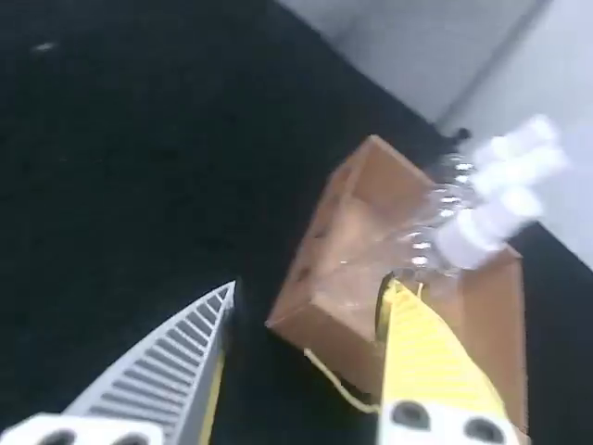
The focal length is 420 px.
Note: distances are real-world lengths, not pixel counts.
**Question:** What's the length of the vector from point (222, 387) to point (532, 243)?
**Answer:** About 14.9 in.

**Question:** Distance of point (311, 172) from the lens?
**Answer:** The camera is 13.1 in from point (311, 172).

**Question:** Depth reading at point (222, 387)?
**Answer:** I'd estimate 8.7 in.

